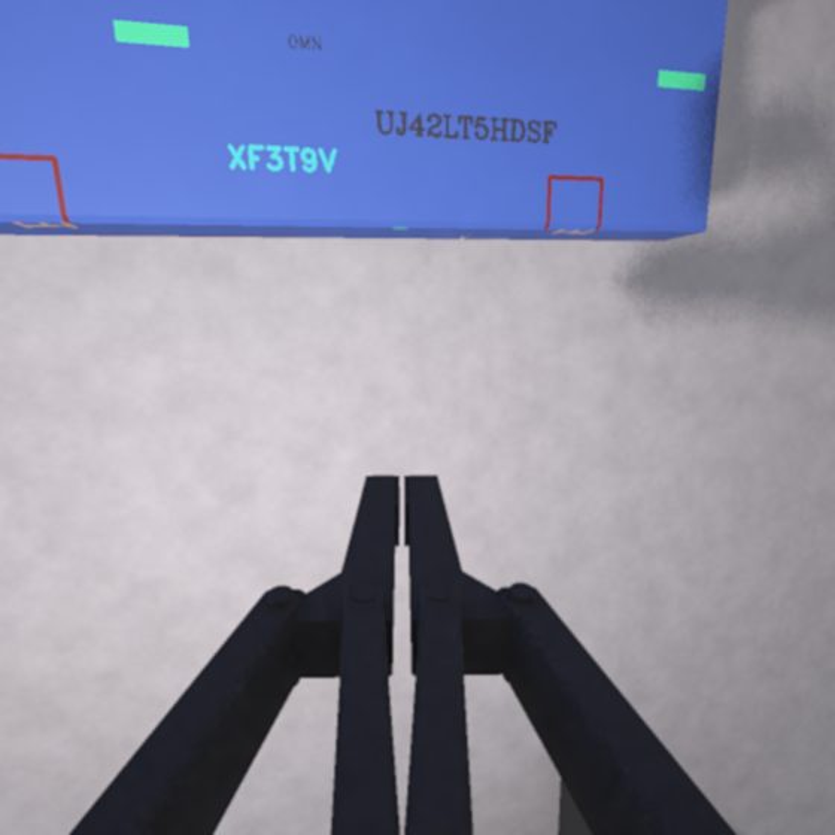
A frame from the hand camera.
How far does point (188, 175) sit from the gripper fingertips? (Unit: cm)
approximately 12.3 centimetres

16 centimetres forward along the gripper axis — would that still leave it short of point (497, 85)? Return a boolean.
false

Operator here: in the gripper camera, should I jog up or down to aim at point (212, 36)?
up

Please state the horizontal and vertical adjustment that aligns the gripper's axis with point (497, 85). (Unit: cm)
3.5 centimetres right, 12.2 centimetres up

